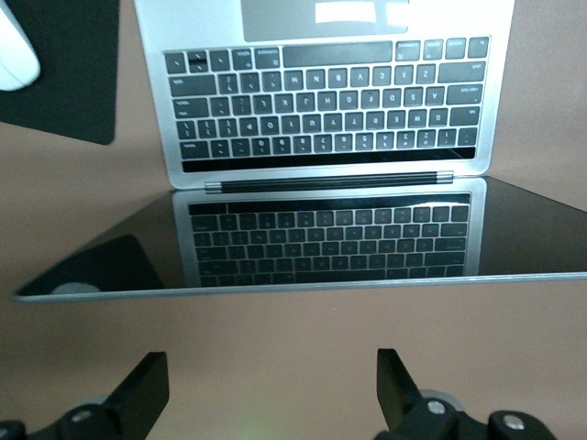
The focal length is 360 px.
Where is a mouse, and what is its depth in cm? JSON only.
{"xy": [19, 61], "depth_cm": 28.8}
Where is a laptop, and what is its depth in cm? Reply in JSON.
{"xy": [282, 95], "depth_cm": 30.8}
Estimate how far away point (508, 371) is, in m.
0.43
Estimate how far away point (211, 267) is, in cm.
20.7
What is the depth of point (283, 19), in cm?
28.6
